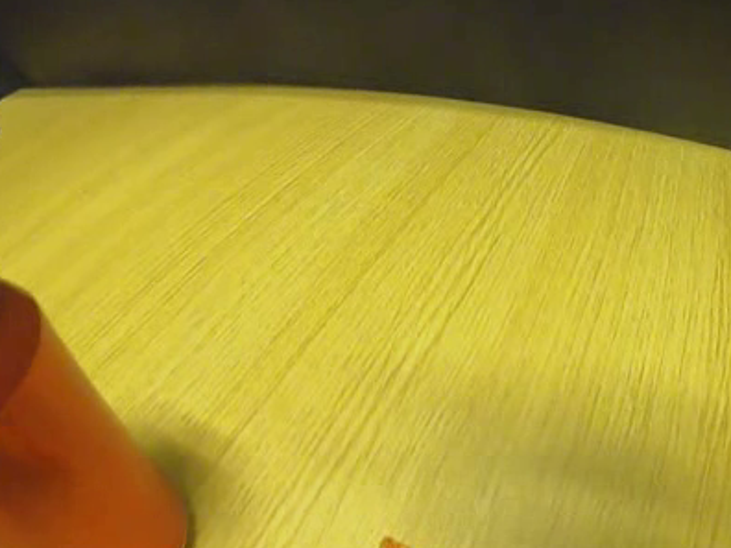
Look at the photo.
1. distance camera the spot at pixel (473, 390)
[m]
From where the picture was taken, the spot at pixel (473, 390) is about 0.199 metres away.
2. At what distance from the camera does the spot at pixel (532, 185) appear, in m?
Measured from the camera, the spot at pixel (532, 185) is 0.302 metres away.
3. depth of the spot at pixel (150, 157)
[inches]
From the viewpoint of this photo, the spot at pixel (150, 157) is 15.4 inches away.
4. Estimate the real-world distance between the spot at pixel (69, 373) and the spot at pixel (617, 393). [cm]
The real-world distance between the spot at pixel (69, 373) and the spot at pixel (617, 393) is approximately 17.1 centimetres.
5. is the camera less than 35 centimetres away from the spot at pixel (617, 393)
Yes.
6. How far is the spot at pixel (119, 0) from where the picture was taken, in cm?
The estimated depth of the spot at pixel (119, 0) from the camera is 42.5 centimetres.
